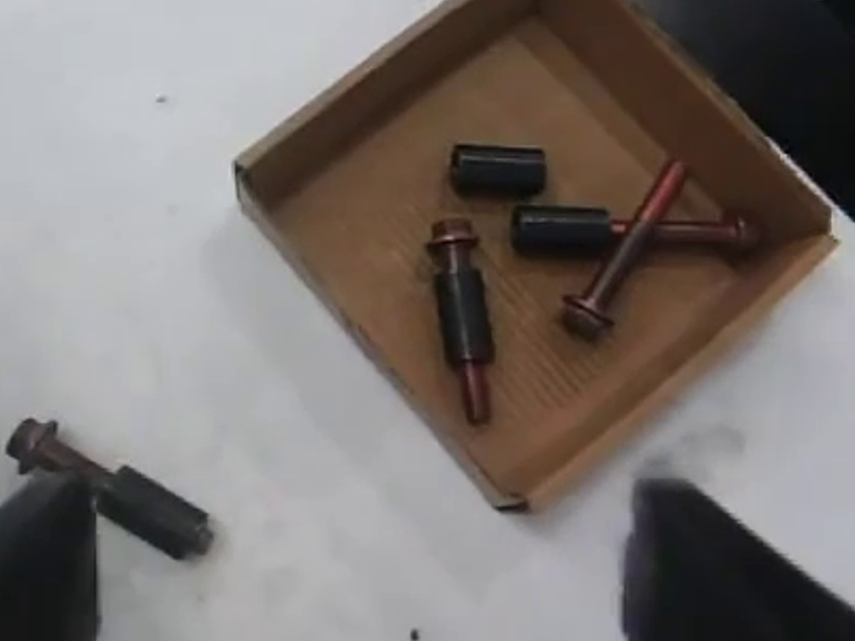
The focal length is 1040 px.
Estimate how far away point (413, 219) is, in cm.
40.5
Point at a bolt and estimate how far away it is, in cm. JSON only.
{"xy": [586, 317], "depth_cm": 38.3}
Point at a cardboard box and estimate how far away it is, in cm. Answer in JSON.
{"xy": [537, 56], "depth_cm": 43.1}
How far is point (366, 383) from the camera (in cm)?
38.5
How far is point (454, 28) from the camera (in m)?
0.403
